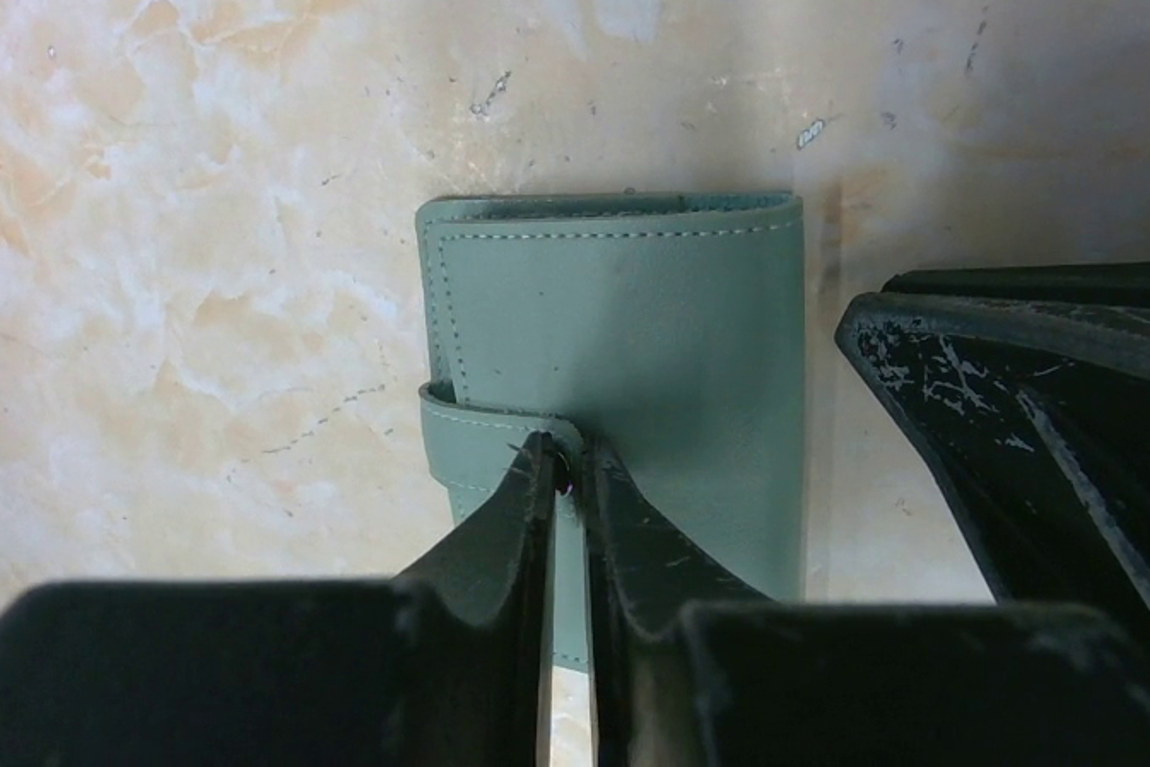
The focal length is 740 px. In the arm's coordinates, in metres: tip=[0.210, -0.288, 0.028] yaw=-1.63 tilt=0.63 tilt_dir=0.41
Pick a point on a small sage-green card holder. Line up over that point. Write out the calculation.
Small sage-green card holder: at (616, 301)
Spot straight below the gripper: (597, 417)
Gap right in the image ≈ 0.008 m
Gap up in the image ≈ 0.032 m
Image right, in the arm's axes = (cos(yaw), sin(yaw)) = (cos(-1.63), sin(-1.63)) = (-0.059, -0.998)
Image up, in the arm's axes = (-sin(yaw), cos(yaw)) = (0.998, -0.059)
Move = gap right × image right + gap up × image up = 0.008 × (-0.059, -0.998) + 0.032 × (0.998, -0.059) = (0.031, -0.010) m
Goal = tip + move = (0.210, -0.288) + (0.031, -0.010) = (0.241, -0.298) m
Distance to move = √(0.031² + (-0.010)²) = 0.033 m
Already lined up (within 0.02 m)? 0.033 ≥ 0.02, so no
